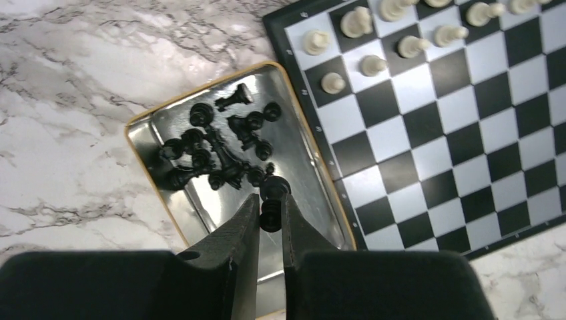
Would pixel x=548, y=185 be farther from the viewpoint than pixel x=161, y=55?
yes
what is distance between pixel x=82, y=238 and pixel x=527, y=83
Report lengths in m. Leave out the unit.
0.413
How far is pixel x=527, y=83 from where the picture was taken? Report lengths in m. Leave out the unit.
0.240
Find the depth of pixel x=324, y=83. Report lengths in m. Leave out the unit.
0.221
